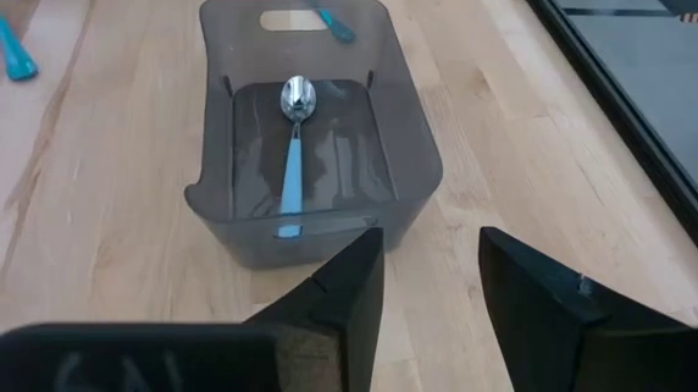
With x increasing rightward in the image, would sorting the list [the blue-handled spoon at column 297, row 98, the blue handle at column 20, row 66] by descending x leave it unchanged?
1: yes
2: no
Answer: 1: yes
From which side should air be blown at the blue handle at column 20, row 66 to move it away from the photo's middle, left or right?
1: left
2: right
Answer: 2: right
